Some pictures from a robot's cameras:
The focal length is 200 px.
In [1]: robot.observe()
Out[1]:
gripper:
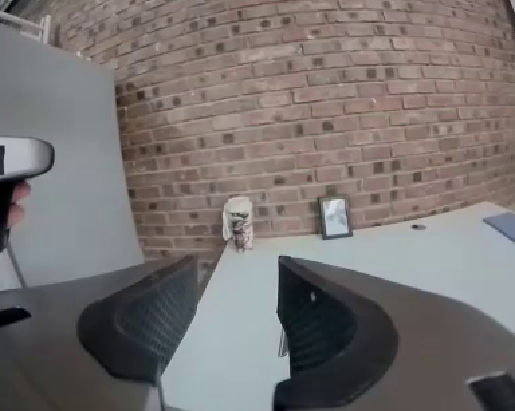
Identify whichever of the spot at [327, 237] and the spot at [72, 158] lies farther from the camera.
spot at [327, 237]

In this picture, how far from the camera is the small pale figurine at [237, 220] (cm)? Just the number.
66.6

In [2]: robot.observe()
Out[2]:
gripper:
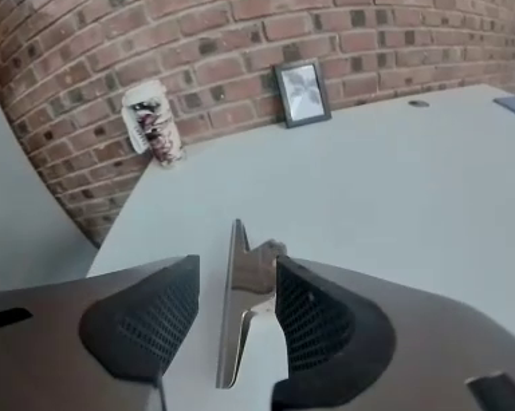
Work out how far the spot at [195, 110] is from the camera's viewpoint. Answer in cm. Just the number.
43.8

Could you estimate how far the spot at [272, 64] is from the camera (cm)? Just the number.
39.2

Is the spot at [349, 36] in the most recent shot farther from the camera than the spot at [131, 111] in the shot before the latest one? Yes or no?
no

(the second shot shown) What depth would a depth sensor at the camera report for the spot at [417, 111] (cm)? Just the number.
40.1

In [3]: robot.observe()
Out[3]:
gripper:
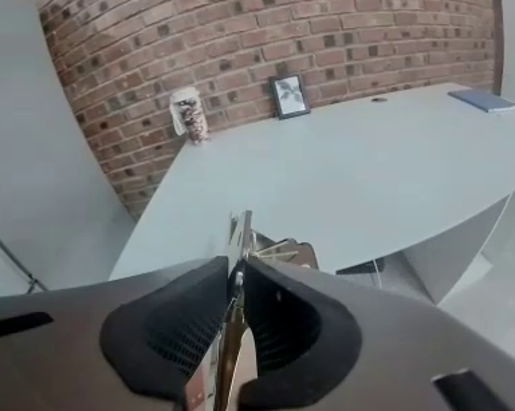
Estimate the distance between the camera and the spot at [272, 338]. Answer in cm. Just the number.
9.2

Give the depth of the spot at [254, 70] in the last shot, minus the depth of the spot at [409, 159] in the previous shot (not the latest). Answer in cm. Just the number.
28.6

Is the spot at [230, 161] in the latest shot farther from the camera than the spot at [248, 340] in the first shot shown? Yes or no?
yes

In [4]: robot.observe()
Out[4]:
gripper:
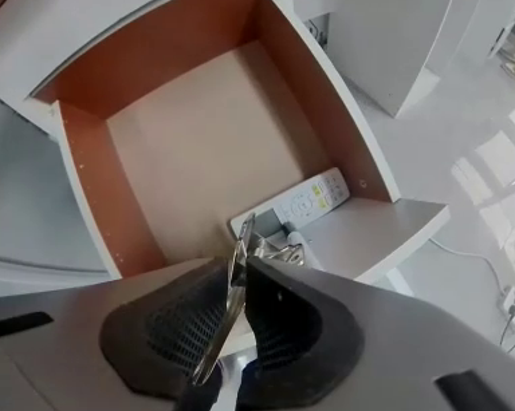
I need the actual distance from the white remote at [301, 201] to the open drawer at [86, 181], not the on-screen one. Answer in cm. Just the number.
24.9

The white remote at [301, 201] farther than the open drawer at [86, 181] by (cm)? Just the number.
8.6

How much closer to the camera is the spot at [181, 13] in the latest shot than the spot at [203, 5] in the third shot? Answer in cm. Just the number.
28.6

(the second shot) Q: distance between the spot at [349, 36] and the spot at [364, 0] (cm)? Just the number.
10.5

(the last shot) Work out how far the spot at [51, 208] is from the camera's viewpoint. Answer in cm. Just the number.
46.1

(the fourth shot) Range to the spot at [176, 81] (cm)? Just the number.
23.9

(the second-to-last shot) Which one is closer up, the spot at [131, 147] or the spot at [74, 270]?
spot at [74, 270]

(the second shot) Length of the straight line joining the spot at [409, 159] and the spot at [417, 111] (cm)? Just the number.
23.9

